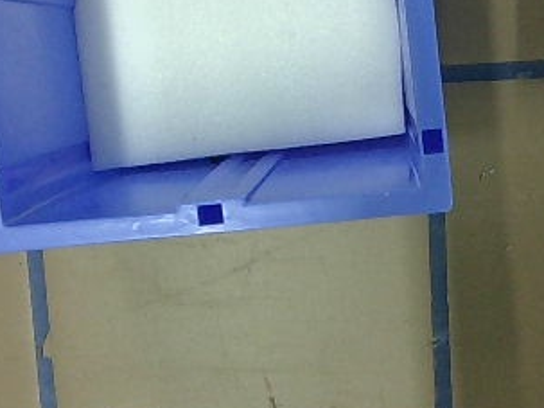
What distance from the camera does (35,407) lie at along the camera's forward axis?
539 millimetres

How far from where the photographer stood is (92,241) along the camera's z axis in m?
0.36

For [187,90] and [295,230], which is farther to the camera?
[295,230]

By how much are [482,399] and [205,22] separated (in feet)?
0.89

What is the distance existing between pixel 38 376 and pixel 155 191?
186 mm

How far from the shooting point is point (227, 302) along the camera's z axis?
1.663ft

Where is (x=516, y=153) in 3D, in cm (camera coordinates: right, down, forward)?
(13.9, -2.8, 46.4)

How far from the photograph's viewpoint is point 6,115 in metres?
0.38

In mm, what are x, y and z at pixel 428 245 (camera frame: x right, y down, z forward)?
(91, 24, 482)

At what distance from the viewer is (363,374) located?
1.652 ft

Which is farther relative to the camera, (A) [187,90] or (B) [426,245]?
(B) [426,245]

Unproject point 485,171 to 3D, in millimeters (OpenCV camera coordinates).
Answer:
(122, -18, 469)

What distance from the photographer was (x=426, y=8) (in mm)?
325

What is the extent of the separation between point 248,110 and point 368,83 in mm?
66

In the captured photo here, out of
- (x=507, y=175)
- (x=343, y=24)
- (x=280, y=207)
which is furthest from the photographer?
(x=507, y=175)

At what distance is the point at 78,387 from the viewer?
53.2 centimetres

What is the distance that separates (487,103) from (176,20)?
0.18 m

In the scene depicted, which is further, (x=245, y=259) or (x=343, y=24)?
(x=245, y=259)

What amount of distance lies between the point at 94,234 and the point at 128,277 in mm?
156

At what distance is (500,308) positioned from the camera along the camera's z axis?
1.586 ft

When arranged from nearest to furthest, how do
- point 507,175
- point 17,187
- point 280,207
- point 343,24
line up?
point 280,207 → point 17,187 → point 343,24 → point 507,175

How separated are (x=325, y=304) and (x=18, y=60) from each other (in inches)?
8.79

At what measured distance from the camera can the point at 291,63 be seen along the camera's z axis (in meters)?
0.44
